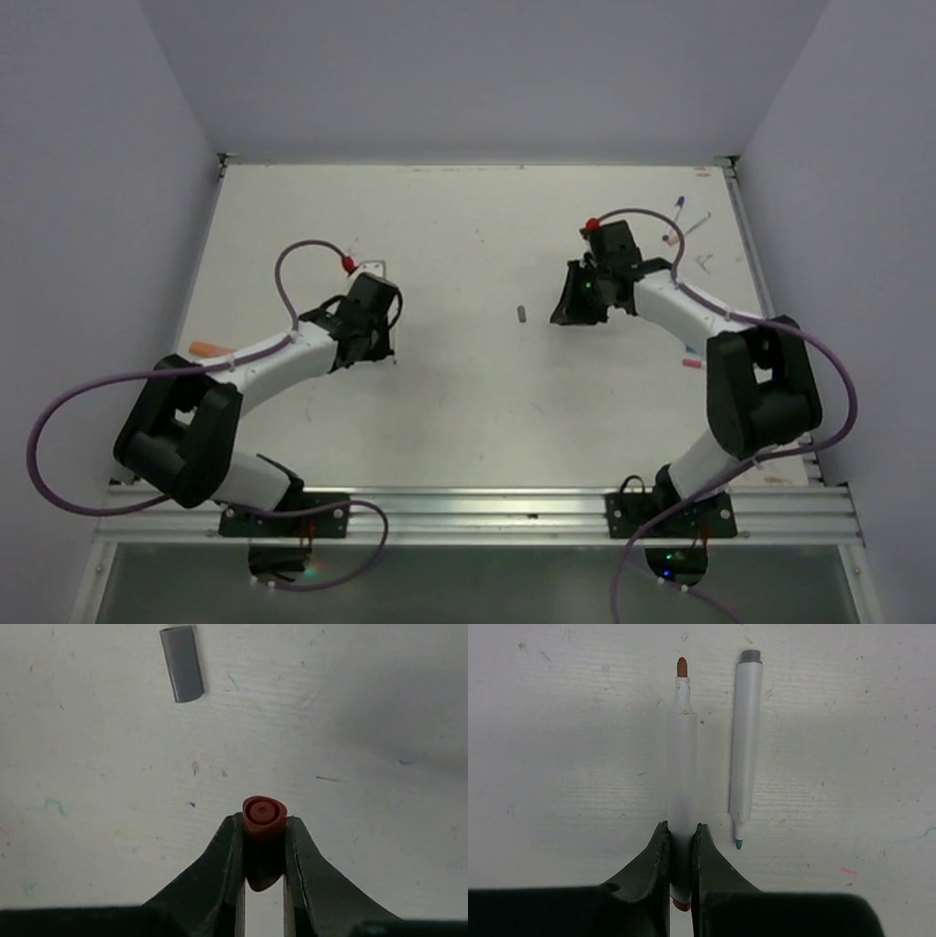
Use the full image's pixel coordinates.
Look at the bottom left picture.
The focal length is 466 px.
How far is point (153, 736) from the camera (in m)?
0.218
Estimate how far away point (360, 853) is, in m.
0.198
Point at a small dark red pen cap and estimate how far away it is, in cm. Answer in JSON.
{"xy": [264, 814], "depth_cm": 13.2}
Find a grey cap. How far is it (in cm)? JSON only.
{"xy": [181, 663], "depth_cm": 18.9}
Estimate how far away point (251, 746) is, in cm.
19.9
